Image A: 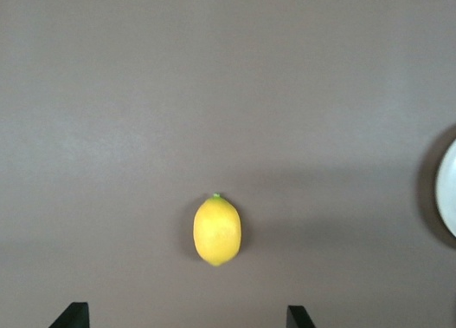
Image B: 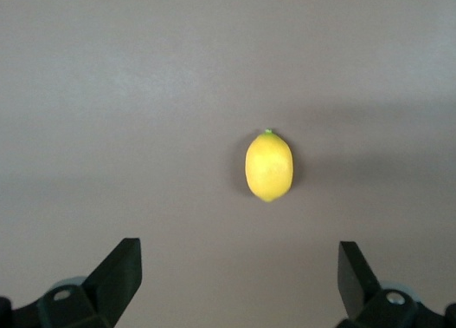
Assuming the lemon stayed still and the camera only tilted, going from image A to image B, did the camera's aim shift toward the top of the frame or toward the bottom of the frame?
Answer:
Toward the bottom of the frame.
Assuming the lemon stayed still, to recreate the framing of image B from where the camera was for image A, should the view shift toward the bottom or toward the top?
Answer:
Toward the bottom.
